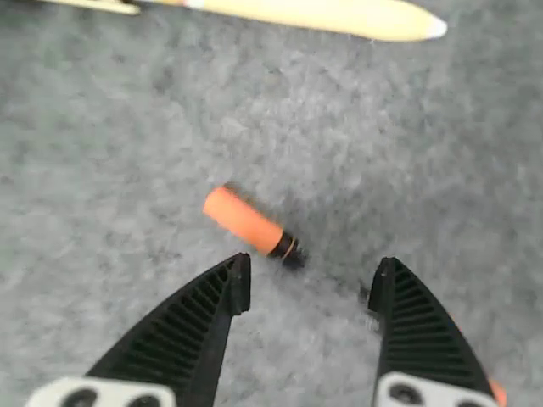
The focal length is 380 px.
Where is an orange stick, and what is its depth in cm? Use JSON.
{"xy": [247, 222], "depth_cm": 12.5}
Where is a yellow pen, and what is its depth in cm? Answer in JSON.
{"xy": [297, 13], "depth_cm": 10.9}
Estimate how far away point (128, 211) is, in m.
0.128
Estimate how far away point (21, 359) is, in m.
0.143
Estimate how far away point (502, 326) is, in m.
0.148
